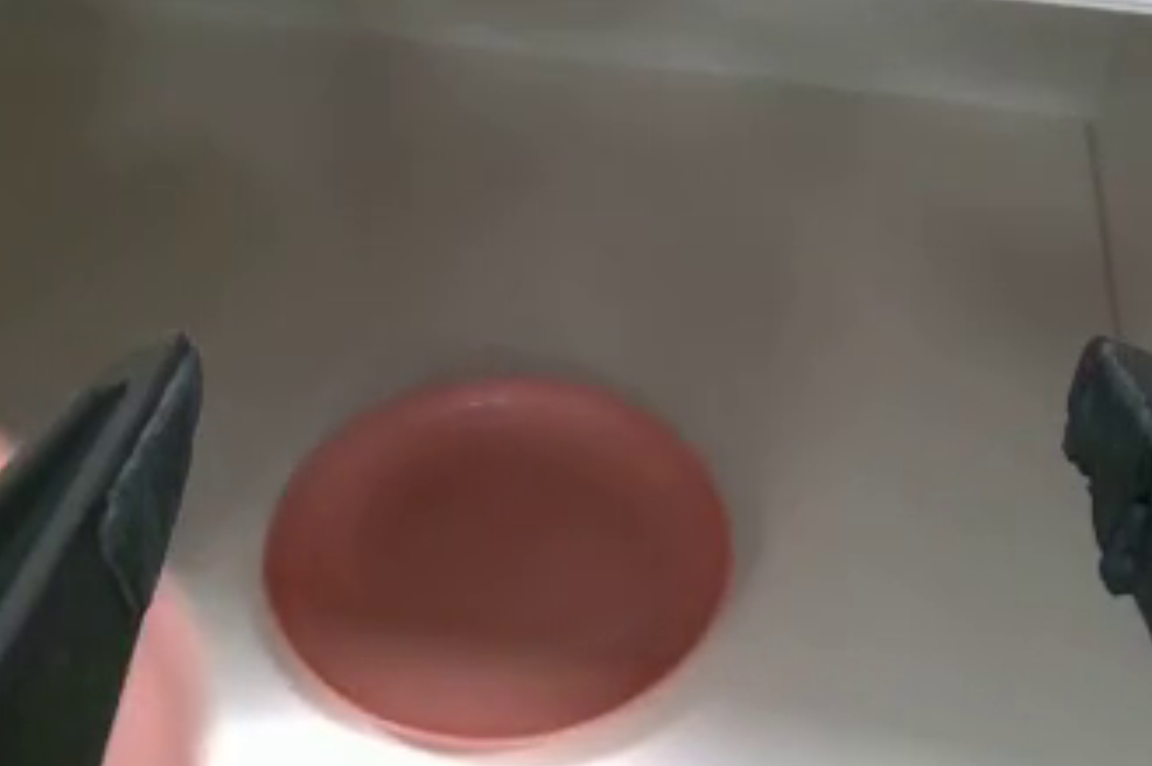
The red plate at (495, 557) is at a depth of 39.9 cm.
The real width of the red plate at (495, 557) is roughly 16.0 cm.
